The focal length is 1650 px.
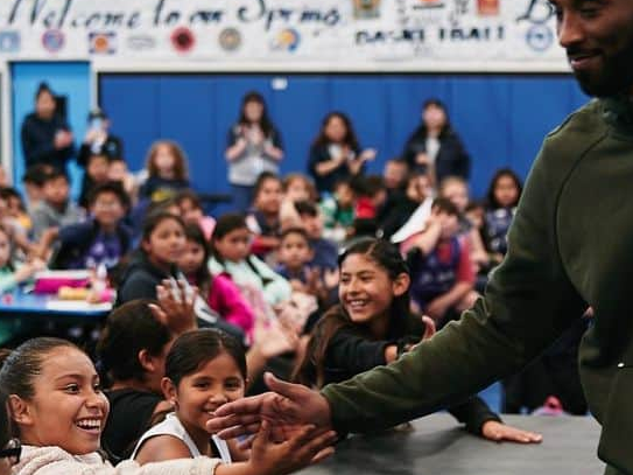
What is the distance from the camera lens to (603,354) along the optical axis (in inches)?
102

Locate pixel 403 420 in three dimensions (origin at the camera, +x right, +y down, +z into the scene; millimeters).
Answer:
(158, 330, 2963)

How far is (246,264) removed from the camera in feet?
26.7

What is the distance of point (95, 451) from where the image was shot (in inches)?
136

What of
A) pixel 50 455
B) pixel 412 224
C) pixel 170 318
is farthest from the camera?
pixel 412 224

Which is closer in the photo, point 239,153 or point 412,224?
point 412,224

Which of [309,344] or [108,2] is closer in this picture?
[309,344]

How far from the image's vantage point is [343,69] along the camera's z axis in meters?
16.7

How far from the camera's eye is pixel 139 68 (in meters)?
17.2

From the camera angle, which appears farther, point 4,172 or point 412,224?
point 4,172

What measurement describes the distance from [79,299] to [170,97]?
9159 mm

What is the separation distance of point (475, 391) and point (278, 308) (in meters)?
5.10

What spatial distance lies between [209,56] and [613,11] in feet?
48.2

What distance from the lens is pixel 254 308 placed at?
758 centimetres

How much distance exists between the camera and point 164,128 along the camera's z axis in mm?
17246

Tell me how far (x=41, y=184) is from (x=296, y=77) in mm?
5117

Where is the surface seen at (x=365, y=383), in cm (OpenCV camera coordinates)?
(9, 26, 295)

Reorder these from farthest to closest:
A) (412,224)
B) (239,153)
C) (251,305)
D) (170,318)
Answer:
(239,153)
(412,224)
(251,305)
(170,318)

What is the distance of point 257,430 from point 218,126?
14131mm

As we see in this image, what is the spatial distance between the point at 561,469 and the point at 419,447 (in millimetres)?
479

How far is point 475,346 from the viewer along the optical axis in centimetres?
289

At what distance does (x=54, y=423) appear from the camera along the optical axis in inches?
133

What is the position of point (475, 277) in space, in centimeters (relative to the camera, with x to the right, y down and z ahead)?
(94, 23, 974)
